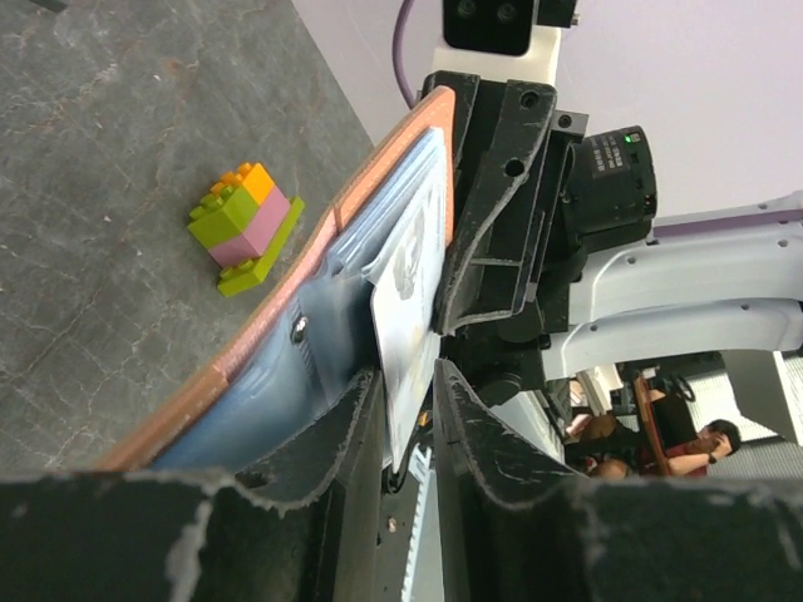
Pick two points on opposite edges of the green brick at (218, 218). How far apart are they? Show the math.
Actual size ~ 4.3 cm
Edges: (198, 239), (246, 191)
Apparent size = sqrt((246 - 198)**2 + (239 - 191)**2) = 68 px
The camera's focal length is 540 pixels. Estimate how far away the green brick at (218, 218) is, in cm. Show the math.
Distance from the camera = focal length * actual size / apparent size = 540 * 4.3 / 68 = 34.1 cm
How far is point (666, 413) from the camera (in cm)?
324.5
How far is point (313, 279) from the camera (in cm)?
11.1
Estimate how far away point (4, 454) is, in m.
0.213
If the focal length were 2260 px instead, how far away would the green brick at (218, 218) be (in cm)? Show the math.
Distance from the camera = focal length * actual size / apparent size = 2260 * 4.3 / 68 = 142.9 cm
